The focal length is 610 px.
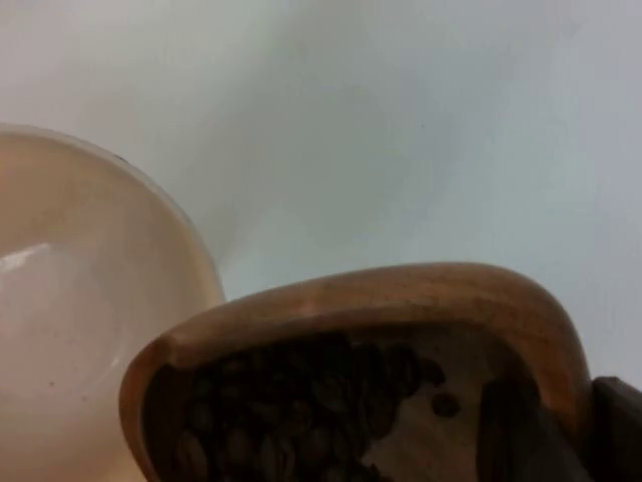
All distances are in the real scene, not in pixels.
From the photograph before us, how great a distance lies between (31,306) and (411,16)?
0.862 ft

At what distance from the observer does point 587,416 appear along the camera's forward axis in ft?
0.369

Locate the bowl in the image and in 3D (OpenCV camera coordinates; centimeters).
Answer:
(91, 302), at (-11.7, 2.3, 31.5)

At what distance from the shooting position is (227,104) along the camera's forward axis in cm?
34.3

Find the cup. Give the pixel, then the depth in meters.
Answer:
(401, 302), 0.109 meters

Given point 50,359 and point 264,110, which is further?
point 264,110

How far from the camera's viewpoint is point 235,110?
1.126 ft

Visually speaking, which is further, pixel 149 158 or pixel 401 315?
pixel 149 158

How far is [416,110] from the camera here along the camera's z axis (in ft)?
1.176

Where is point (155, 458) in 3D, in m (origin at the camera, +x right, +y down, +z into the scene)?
(-0.035, 0.043, 0.133)

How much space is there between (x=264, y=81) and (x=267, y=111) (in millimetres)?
17

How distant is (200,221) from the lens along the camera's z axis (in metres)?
0.339

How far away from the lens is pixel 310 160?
34.9 centimetres

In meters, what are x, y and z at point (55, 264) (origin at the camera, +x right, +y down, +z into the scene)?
(-0.134, 0.003, 0.312)

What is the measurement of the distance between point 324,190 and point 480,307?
0.250 meters

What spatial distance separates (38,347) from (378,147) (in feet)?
0.694

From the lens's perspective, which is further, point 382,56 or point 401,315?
point 382,56

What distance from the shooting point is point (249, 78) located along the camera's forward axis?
345mm

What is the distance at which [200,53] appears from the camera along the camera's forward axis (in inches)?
13.42
